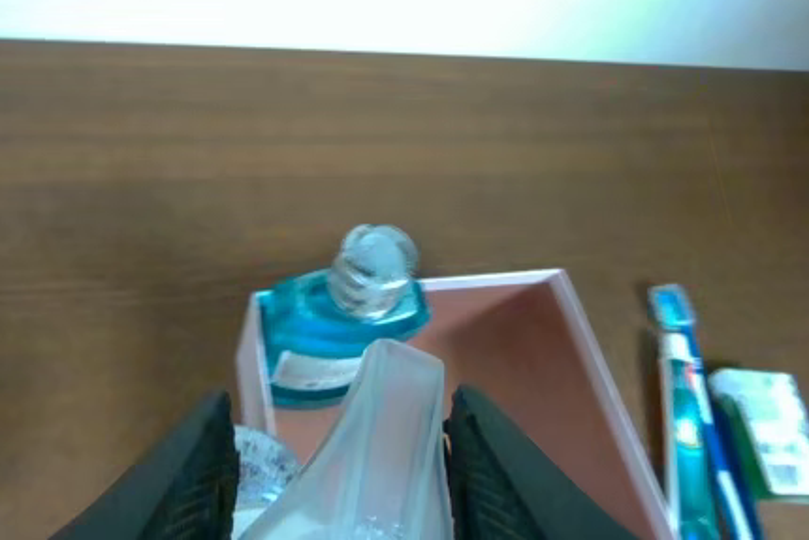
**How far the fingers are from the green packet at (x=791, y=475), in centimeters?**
44.9 cm

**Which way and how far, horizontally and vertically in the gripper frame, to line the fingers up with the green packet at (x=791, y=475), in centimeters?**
right 29.4 cm; down 26.6 cm

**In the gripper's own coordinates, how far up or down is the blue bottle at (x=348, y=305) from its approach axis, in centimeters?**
down 8.3 cm

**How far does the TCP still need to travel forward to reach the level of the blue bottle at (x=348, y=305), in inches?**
5.7 in

